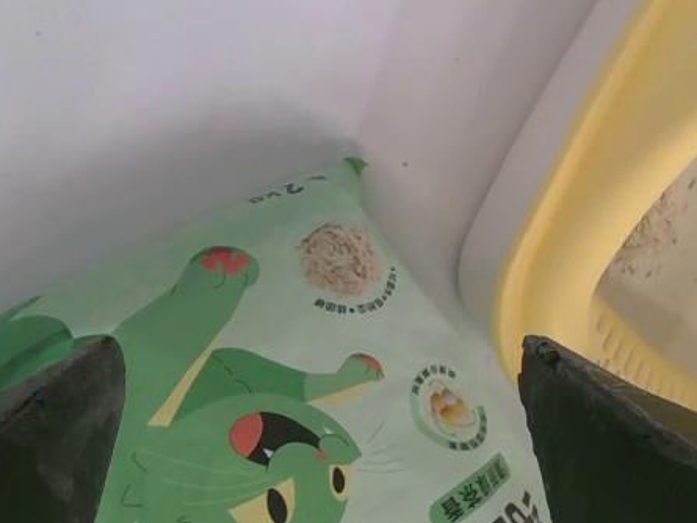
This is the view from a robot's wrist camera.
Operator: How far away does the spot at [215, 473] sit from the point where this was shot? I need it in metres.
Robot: 0.241 m.
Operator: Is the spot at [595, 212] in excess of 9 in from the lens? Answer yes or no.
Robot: yes
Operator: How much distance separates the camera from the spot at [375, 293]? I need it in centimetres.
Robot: Roughly 28.0 cm from the viewpoint.
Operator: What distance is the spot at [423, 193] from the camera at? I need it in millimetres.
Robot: 409 mm or so.
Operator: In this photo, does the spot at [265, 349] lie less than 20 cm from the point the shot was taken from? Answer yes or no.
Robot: no
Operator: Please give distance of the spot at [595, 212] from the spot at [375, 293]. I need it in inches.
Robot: Straight line: 5.1 in.
